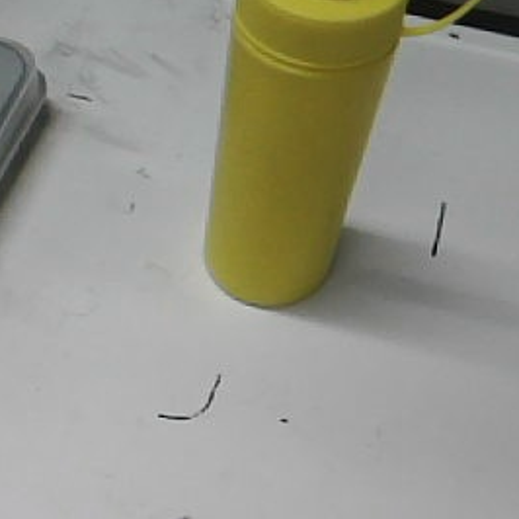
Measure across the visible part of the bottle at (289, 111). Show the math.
True size ≈ 5.7 cm
Endpoints: (225, 102), (372, 123)
Apparent size = √((372 - 225)² + (123 - 102)²) = 148 px
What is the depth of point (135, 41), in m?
0.57
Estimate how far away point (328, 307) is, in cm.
46.6
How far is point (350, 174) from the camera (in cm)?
40.1
